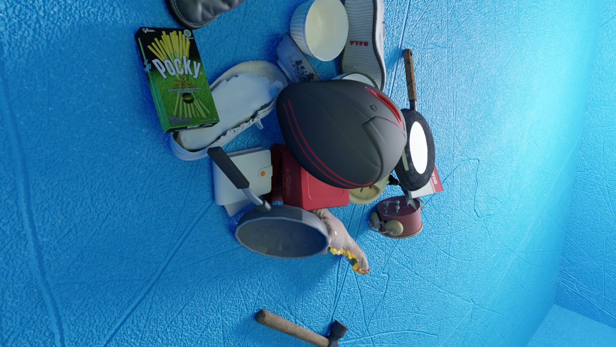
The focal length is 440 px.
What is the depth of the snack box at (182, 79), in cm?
64.2
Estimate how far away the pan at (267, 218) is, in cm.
76.9
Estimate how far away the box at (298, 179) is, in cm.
88.7
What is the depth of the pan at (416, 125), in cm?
107.0
